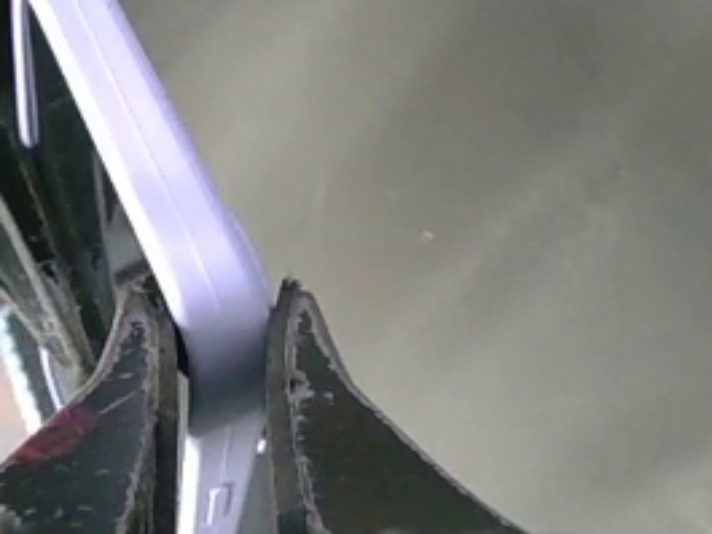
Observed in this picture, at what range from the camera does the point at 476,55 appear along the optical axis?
345 millimetres

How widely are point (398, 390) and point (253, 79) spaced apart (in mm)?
137

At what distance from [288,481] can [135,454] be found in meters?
0.014

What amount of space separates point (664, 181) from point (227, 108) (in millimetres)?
187

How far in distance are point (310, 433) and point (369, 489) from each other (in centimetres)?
1.4

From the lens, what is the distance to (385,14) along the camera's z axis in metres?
0.369

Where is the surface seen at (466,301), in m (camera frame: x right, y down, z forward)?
(0.035, 0.011, 0.346)

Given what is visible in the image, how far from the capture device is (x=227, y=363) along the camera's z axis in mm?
129

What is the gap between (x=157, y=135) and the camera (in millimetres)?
136

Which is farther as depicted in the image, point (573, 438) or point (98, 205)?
point (573, 438)

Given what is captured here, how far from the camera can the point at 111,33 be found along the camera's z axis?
0.144m

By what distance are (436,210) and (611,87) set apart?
72mm

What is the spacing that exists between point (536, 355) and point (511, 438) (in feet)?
0.089

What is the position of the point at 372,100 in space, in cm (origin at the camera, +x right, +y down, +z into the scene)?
(0.5, -5.9, 37.2)

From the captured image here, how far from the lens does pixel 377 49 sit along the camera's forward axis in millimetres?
372

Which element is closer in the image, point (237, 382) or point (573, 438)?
point (237, 382)

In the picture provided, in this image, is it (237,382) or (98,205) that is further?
(98,205)

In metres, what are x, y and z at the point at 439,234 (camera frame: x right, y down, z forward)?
(0.027, -0.011, 0.353)

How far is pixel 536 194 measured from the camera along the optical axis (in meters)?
0.330

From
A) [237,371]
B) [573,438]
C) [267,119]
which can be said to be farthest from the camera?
[267,119]

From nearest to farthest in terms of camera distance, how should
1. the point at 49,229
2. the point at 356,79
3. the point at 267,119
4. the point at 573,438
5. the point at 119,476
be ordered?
1. the point at 119,476
2. the point at 49,229
3. the point at 573,438
4. the point at 356,79
5. the point at 267,119

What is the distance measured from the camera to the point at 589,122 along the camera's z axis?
318 mm

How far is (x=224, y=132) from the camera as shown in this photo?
1.386ft
